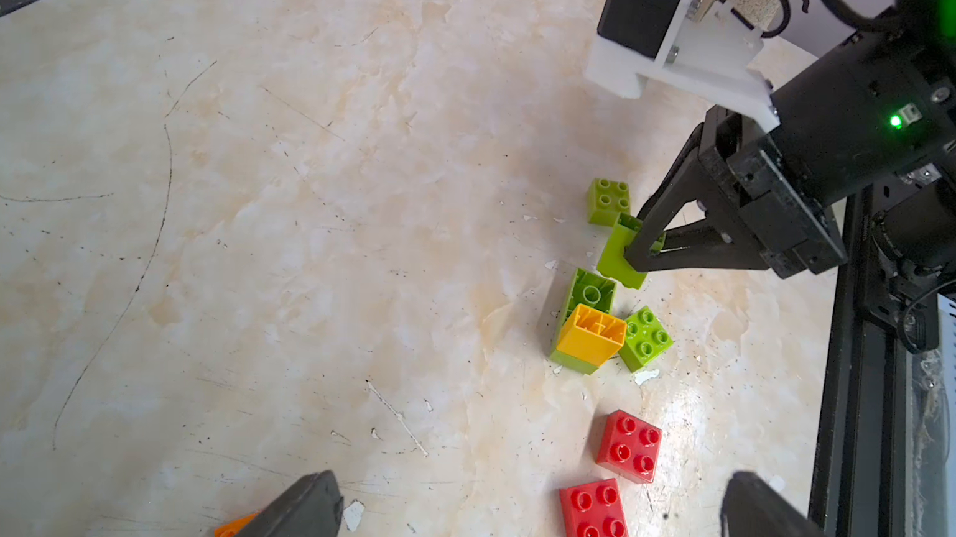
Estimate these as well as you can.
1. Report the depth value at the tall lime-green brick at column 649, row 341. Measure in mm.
It's about 296 mm away.
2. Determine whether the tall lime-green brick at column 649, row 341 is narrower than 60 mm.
Yes
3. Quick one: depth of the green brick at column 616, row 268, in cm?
Maybe 27.2 cm.
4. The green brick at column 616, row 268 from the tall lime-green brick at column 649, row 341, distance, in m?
My estimate is 0.062 m.
